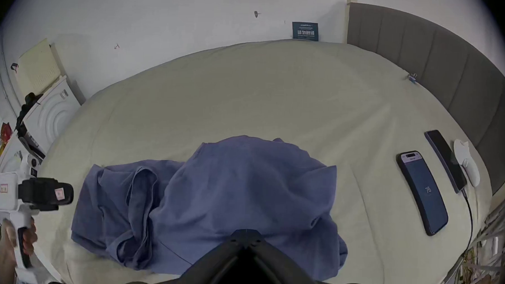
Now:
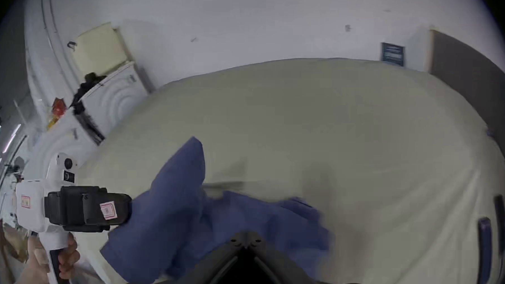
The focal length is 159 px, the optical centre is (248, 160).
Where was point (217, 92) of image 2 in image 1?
[128, 93]
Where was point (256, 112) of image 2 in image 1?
[147, 102]
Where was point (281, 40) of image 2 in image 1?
[192, 35]
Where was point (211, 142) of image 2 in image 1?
[110, 134]
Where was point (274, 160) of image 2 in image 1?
[145, 134]
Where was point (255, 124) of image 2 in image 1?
[142, 111]
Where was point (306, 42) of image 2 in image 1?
[216, 33]
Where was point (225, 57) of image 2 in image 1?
[144, 59]
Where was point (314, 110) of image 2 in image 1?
[192, 89]
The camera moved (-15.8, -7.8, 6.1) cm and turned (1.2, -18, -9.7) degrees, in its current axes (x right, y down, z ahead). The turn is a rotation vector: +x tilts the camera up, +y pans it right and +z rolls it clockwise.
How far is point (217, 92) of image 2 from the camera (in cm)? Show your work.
Match in image 1: (128, 93)
Lens distortion: too large to triangulate
Depth by eye ~ 60.4 cm
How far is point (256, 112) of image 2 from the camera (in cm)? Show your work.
Match in image 1: (147, 102)
Lens distortion: too large to triangulate
Depth by eye ~ 41.7 cm
